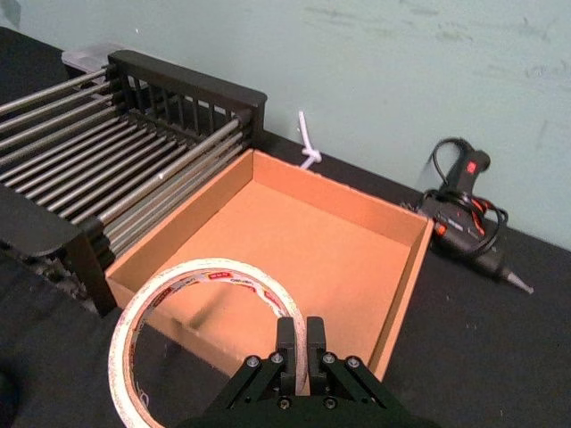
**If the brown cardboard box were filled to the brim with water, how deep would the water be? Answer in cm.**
Approximately 3.8 centimetres.

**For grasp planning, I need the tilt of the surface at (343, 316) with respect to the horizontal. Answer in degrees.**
Approximately 0°.

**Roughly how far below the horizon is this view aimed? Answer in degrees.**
Approximately 42°.

